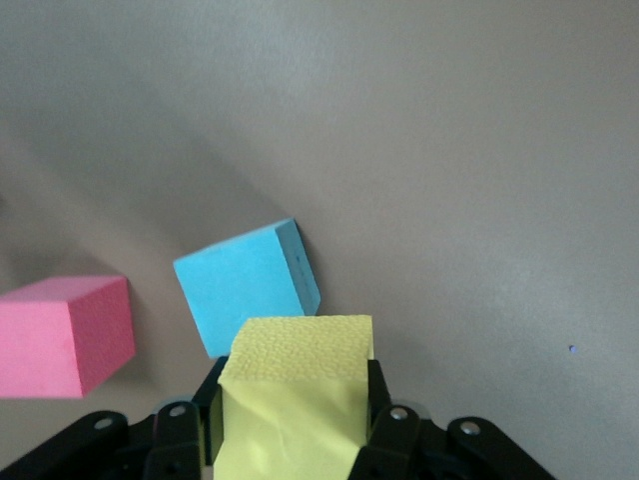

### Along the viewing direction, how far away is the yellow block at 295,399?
13.4 cm

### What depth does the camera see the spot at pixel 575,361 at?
25.8 cm

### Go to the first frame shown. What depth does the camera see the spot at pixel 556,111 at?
23.3 cm

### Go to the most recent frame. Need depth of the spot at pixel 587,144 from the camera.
23.4 cm

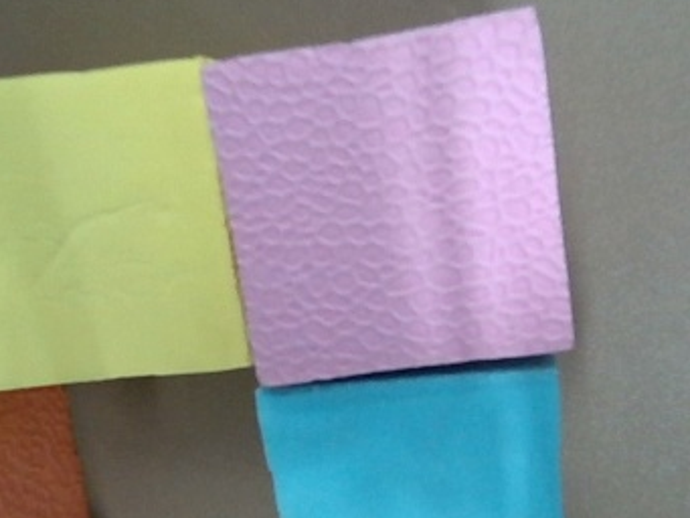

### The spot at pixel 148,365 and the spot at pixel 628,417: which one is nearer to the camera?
The spot at pixel 148,365

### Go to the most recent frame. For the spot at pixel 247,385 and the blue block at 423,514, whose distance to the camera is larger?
The spot at pixel 247,385

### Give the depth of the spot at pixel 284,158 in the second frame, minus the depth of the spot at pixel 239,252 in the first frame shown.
-6.9 cm

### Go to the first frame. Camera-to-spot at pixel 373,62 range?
23.8 cm

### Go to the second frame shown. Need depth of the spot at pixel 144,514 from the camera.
22.4 cm

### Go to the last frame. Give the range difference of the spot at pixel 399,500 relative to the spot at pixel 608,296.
-4.9 cm

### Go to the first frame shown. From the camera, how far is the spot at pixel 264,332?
16.5 cm

